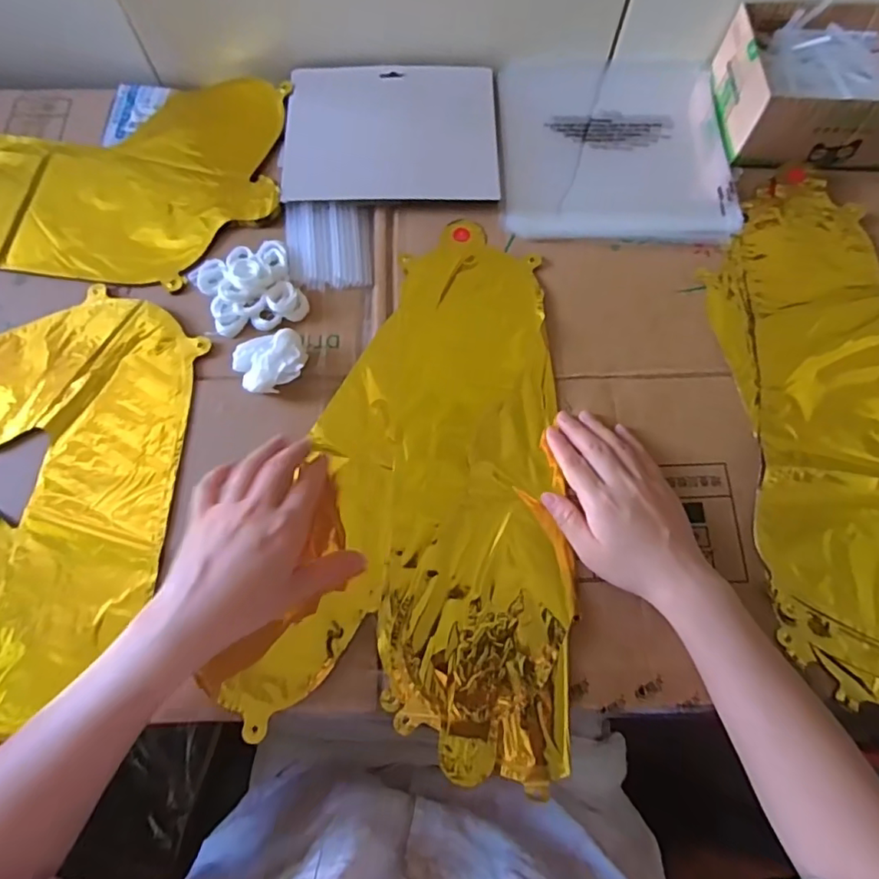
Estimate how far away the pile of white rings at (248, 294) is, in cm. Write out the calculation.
Endpoints: (194, 288), (285, 248)
Actual size ≈ 8.2 cm
Size in the image = sqrt((285 - 194)^2 + (288 - 248)^2) = 99 px
Focal length ≈ 560 px
Depth = focal length * actual size / size in the image = 560 * 8.2 / 99 = 46.4 cm
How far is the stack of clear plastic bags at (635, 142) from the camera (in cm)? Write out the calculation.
Endpoints: (501, 152), (726, 152)
Actual size ≈ 21.6 cm
Size in the image = 726 - 501 = 225 px
Depth = focal length * actual size / size in the image = 560 * 21.6 / 225 = 53.8 cm
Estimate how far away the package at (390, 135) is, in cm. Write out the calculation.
Endpoints: (284, 135), (497, 134)
Actual size ≈ 19.8 cm
Size in the image = sqrt((497 - 284)^2 + (135 - 134)^2) = 213 px
Depth = focal length * actual size / size in the image = 560 * 19.8 / 213 = 52.1 cm
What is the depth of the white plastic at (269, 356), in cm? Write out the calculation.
Endpoints: (233, 369), (304, 344)
Actual size ≈ 6.0 cm
Size in the image = sqrt((304 - 233)^2 + (369 - 344)^2) = 75 px
Depth = focal length * actual size / size in the image = 560 * 6.0 / 75 = 44.8 cm
